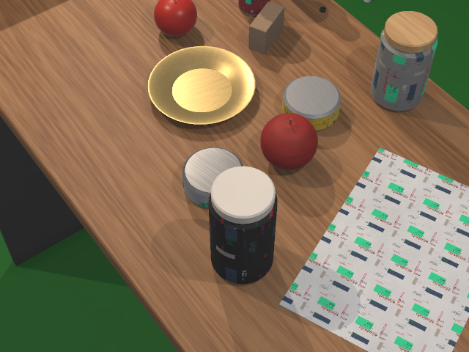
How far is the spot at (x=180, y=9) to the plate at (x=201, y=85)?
0.127 metres.
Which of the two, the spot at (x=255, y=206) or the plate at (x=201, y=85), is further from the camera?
The plate at (x=201, y=85).
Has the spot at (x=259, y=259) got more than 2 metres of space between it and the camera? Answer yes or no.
No.
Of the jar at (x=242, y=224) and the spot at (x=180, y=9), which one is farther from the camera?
The spot at (x=180, y=9).
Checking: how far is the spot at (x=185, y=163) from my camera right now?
1.107 metres.
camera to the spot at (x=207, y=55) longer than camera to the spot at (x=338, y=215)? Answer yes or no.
Yes.
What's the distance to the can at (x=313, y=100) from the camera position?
1.175 metres.
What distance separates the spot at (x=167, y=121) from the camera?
1.197 metres.
